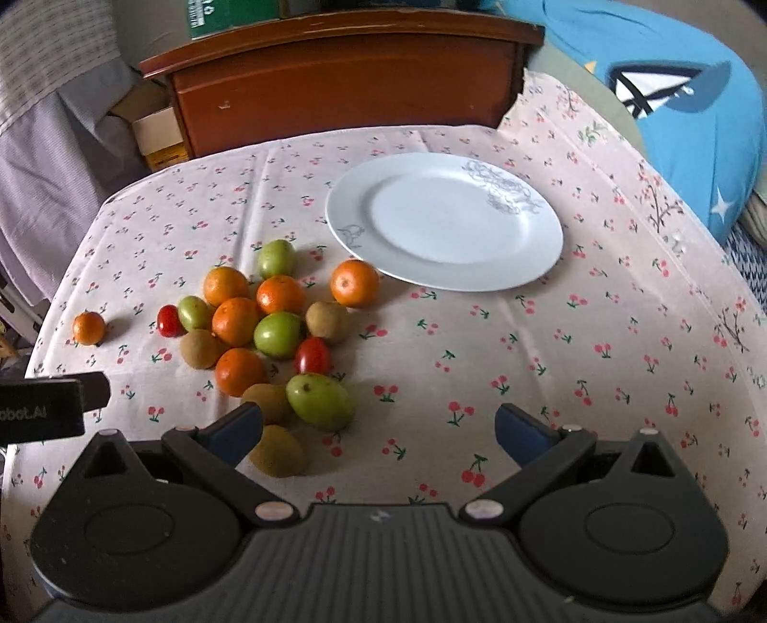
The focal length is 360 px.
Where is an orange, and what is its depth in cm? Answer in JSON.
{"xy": [353, 280], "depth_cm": 23.3}
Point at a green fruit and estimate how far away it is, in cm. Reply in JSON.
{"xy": [318, 398], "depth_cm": 17.6}
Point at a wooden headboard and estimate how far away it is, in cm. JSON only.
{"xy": [320, 72], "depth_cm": 34.5}
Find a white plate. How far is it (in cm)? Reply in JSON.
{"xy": [443, 221], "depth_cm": 29.5}
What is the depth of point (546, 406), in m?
0.193
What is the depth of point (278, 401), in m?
0.184
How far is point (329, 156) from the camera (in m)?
0.379
